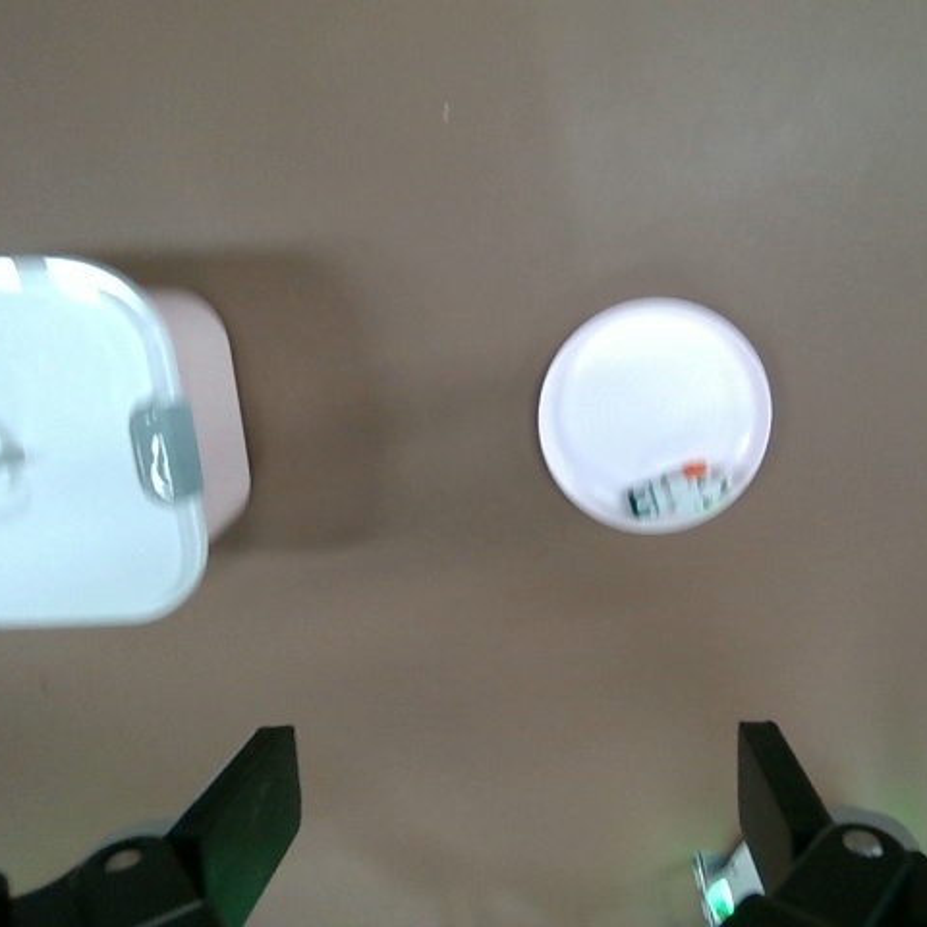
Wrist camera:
The plate at (651, 387) and the box at (43, 466): distance in metres?
Answer:
About 0.427 m.
Planning a pinch grasp on the plate: how wide is it in metres?
Answer:
About 0.187 m.
Given the box and the plate, return the one farther from the camera.
Answer:
The plate.
